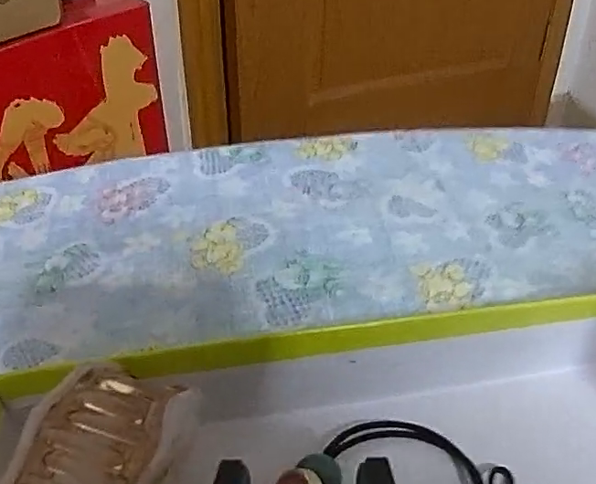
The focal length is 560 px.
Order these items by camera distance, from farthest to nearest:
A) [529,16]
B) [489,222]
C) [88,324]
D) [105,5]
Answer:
1. [529,16]
2. [105,5]
3. [489,222]
4. [88,324]

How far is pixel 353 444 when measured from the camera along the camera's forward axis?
0.158 metres

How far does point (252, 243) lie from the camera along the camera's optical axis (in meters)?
0.232

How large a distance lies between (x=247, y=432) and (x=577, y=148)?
0.855 feet

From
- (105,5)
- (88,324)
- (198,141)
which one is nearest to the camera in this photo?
(88,324)

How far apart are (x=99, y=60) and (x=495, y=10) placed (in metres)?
0.825

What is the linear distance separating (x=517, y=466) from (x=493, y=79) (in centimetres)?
117.5

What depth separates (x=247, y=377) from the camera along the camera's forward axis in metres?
0.157

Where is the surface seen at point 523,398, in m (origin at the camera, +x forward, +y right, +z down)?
(0.172, 0.075, 0.050)

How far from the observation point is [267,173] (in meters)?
0.272

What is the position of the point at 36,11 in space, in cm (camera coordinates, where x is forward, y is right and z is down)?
(54.0, -28.5, -26.6)

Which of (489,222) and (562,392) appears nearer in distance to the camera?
(562,392)

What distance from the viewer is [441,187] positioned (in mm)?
266

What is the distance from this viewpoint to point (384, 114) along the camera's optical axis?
107.5 cm

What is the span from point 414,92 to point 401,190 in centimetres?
88.3

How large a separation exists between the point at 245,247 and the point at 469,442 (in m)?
0.118

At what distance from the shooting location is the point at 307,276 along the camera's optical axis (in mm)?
218

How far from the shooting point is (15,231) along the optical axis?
0.242 meters

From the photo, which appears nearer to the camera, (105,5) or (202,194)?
(202,194)

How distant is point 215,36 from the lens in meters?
0.824

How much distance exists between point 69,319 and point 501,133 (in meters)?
0.250

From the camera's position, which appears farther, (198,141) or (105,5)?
(198,141)

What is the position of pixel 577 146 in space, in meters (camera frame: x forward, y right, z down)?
(0.308, 0.167, -0.063)
